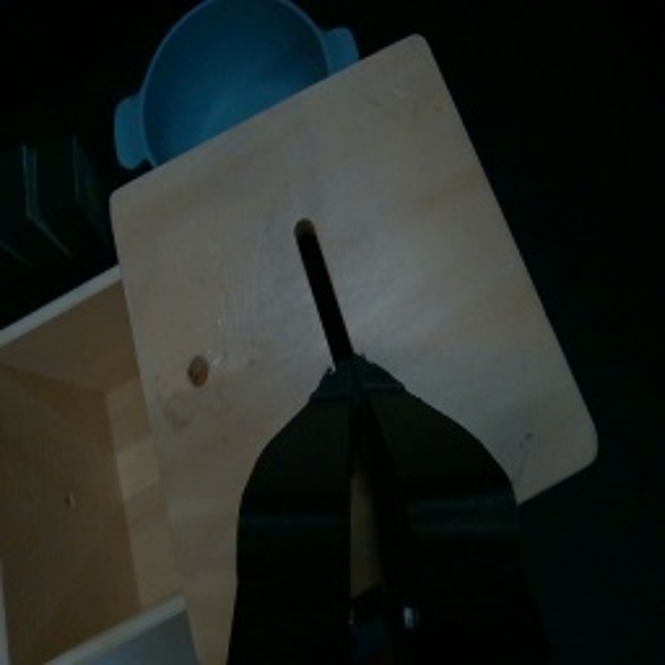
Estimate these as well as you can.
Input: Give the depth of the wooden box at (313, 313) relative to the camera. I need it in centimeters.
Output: 15.5 centimeters.
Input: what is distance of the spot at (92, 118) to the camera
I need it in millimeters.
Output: The spot at (92, 118) sits about 314 millimeters away.
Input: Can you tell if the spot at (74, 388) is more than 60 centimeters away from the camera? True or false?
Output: false
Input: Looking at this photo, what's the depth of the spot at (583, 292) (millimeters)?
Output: That's 250 millimeters.
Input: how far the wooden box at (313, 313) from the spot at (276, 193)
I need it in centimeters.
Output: approx 4.1 centimeters
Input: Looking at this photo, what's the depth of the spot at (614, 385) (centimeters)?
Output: Roughly 23.6 centimeters.
